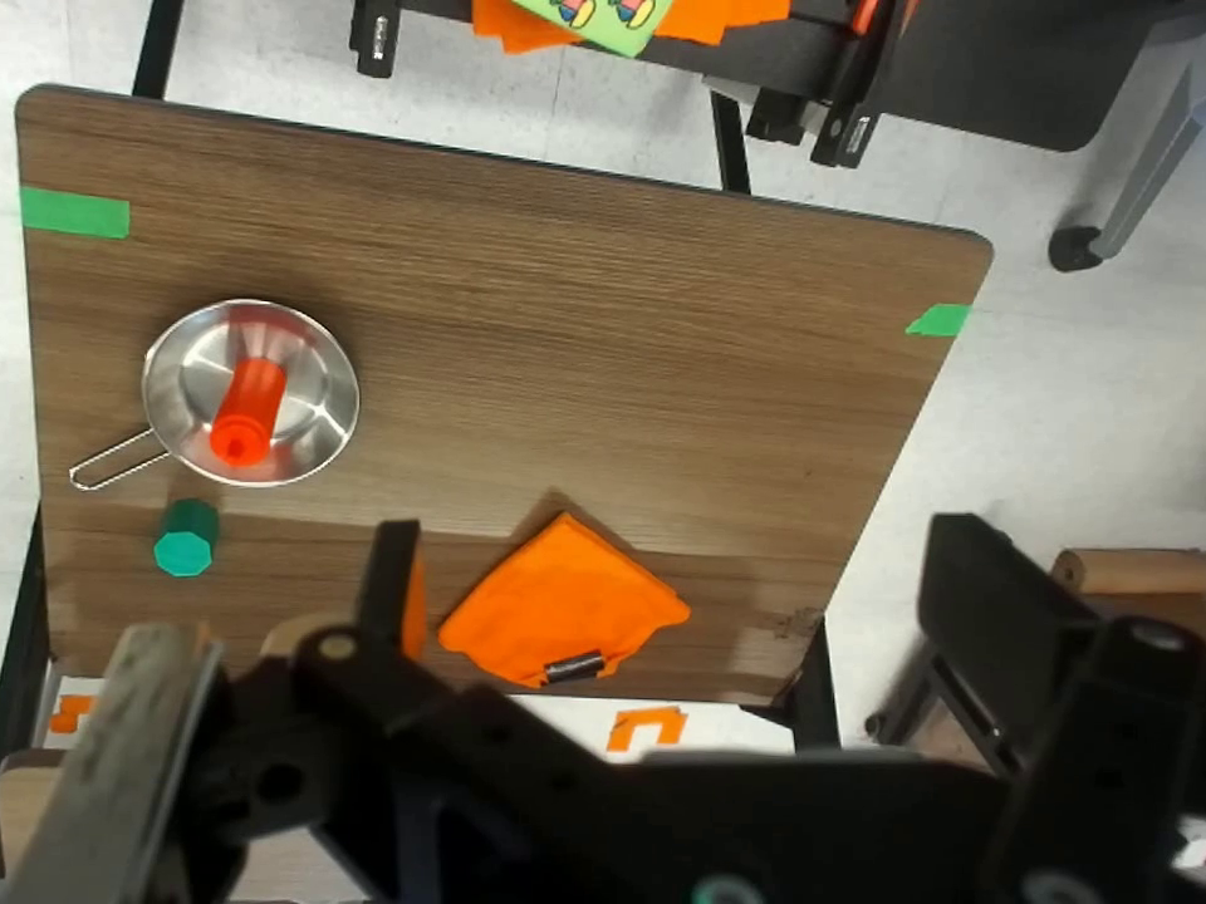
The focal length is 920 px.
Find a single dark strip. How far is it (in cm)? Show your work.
Position in the image: (575, 668)
Edges: (544, 679), (604, 661)
Size in pixels = √((604 − 544)² + (679 − 661)²) = 63 px
Real size ≈ 5.4 cm
Depth = focal length × real size ÷ size in pixels = 920 × 5.4 ÷ 63 = 78.9 cm
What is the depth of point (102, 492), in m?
0.651
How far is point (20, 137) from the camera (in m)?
0.523
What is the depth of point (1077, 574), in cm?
184.3
